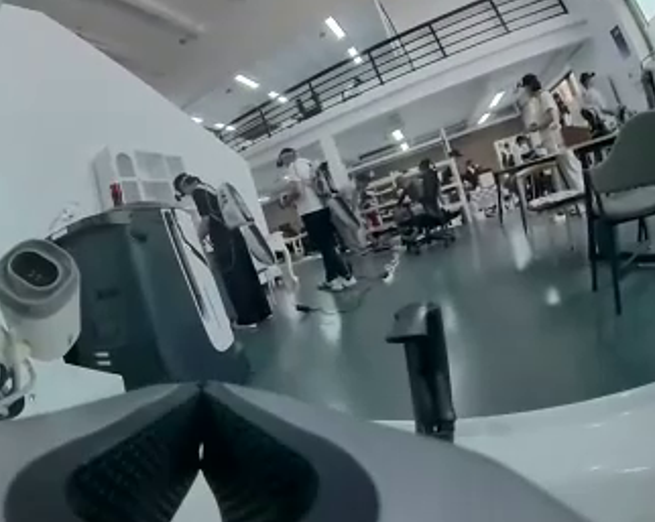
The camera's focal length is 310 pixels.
The range from the camera to the faucet @ x=422, y=360 is one foot.
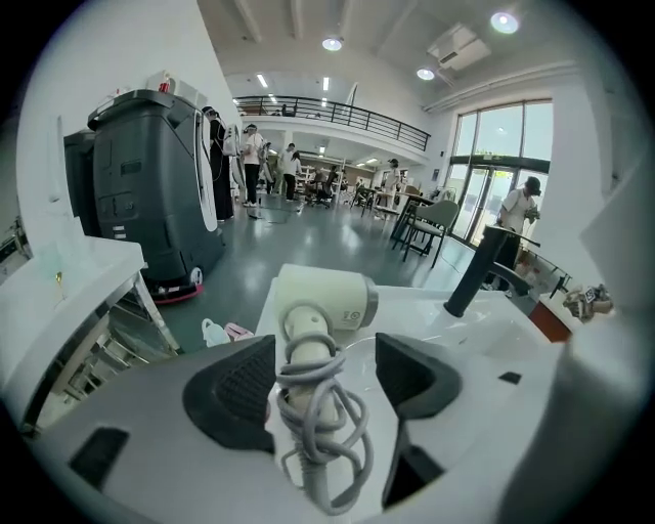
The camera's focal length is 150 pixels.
The range from the camera to point x=277, y=213 is nine feet.
